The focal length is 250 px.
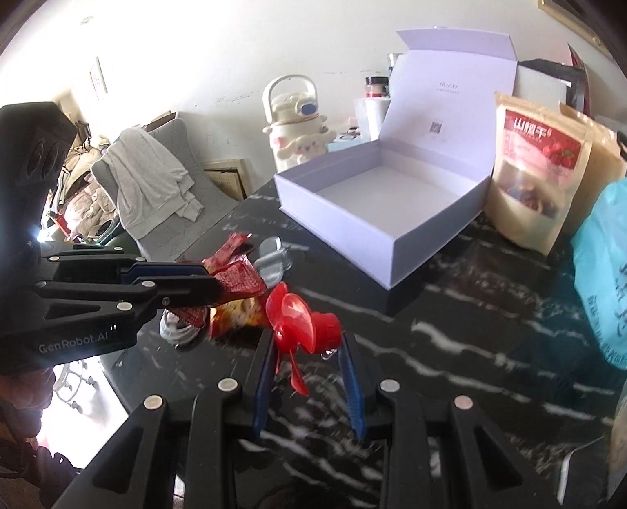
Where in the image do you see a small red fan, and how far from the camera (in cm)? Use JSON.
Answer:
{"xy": [298, 318], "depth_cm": 10.7}

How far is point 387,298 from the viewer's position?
220 mm

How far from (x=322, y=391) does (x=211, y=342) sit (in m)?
0.115

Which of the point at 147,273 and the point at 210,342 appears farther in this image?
the point at 210,342

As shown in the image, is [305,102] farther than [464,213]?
Yes

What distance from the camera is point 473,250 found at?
9.71 inches

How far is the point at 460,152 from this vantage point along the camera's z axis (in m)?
0.296

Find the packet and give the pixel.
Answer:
(239, 277)

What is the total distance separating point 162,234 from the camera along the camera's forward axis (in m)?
0.773

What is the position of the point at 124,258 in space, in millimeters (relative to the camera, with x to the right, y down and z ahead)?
(-129, 0, 137)

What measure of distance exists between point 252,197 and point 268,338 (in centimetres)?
35.8

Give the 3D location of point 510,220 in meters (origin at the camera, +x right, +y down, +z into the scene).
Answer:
(0.242, -0.047, 0.238)

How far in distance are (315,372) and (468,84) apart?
437mm

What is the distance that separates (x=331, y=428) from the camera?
0.466ft

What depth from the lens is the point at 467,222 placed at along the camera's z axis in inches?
10.81

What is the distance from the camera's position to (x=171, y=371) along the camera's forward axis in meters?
0.190

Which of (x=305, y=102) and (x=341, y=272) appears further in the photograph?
(x=305, y=102)

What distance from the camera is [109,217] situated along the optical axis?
1354 mm

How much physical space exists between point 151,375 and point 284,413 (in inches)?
5.61
